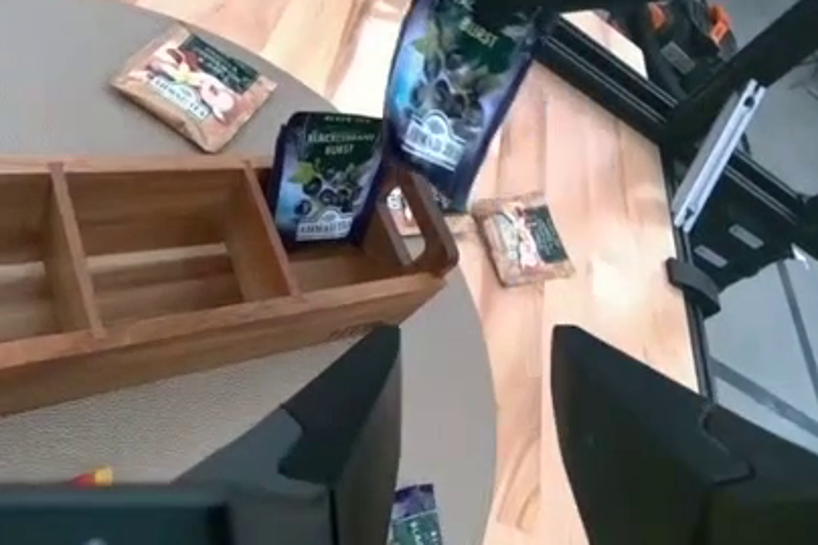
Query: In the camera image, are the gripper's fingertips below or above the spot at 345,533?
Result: Above
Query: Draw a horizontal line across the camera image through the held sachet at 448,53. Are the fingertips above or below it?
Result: Below
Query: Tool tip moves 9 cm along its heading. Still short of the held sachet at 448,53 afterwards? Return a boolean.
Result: True
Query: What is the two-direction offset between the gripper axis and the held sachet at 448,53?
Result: 0.2 cm left, 4.1 cm up
